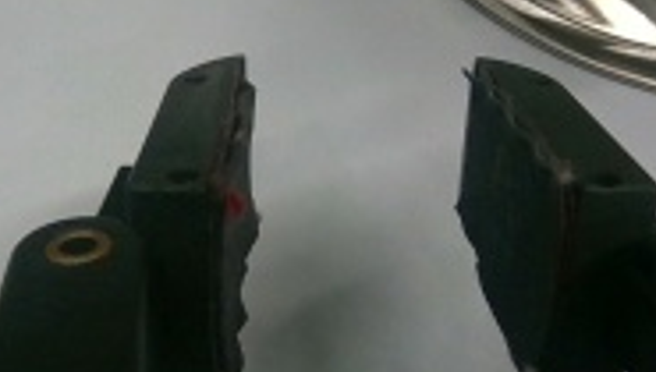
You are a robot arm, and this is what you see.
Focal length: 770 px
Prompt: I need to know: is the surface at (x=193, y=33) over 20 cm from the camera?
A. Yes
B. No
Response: B

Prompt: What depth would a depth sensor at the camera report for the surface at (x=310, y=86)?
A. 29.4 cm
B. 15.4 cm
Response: B

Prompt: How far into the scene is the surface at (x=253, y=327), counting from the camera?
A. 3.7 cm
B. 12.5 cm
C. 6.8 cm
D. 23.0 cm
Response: B

